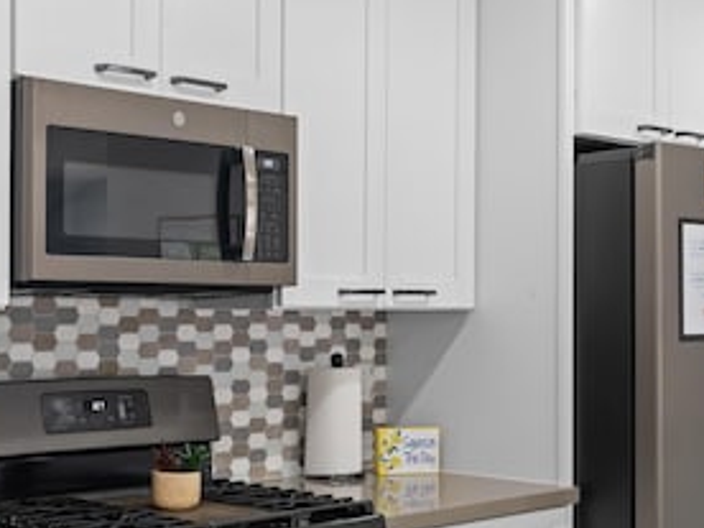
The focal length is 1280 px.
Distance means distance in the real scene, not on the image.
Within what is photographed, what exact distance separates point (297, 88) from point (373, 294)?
0.56 metres

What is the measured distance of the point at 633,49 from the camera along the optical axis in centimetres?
364

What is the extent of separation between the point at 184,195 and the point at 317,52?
599mm

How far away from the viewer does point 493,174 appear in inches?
140

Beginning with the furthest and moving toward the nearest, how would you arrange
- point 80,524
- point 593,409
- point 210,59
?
1. point 593,409
2. point 210,59
3. point 80,524

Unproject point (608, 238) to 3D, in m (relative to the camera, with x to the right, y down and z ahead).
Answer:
(0.66, -0.06, 3.40)

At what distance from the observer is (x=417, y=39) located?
340 centimetres

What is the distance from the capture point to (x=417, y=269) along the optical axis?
3.38 metres

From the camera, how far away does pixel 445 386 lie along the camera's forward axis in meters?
3.64

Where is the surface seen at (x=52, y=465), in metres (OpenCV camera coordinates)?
(-0.67, 0.45, 2.81)

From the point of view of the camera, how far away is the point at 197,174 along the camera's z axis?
2750mm

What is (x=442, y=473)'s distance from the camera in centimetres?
358

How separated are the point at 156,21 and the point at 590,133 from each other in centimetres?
131

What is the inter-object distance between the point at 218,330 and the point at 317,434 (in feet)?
1.32

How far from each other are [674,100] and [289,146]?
1.37 metres

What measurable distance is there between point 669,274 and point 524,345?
414 mm

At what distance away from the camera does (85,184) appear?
8.32 feet

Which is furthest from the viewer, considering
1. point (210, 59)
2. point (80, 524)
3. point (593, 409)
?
point (593, 409)

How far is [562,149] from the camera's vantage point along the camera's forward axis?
341 centimetres

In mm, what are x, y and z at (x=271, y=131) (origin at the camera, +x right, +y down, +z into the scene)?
(-183, -299, 2894)

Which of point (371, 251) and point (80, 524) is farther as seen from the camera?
point (371, 251)

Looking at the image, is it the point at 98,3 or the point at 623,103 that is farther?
the point at 623,103

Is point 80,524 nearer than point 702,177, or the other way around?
point 80,524
